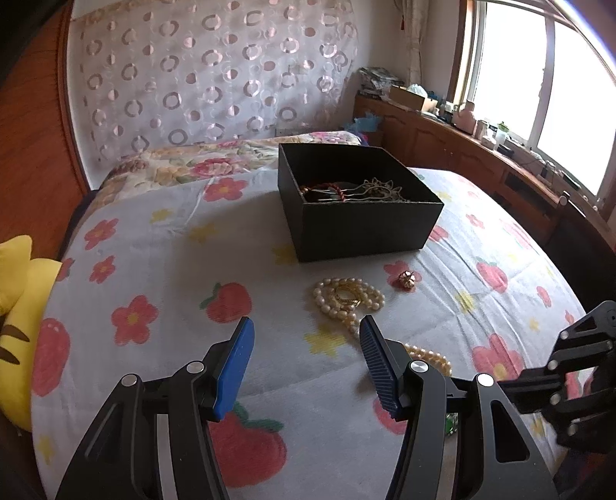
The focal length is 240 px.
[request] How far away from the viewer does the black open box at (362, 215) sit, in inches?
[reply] It's roughly 6.6 in from the lens.
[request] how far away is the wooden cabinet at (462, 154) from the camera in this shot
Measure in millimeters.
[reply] Around 1104 mm.
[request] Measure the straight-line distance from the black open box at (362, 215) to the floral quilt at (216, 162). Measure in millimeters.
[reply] Best guess: 992 mm.
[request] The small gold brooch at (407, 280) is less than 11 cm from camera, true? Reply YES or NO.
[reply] NO.
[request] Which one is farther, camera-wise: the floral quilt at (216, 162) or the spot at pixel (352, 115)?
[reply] My answer is the spot at pixel (352, 115).
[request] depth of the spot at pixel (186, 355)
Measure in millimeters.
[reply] The depth is 129 mm.
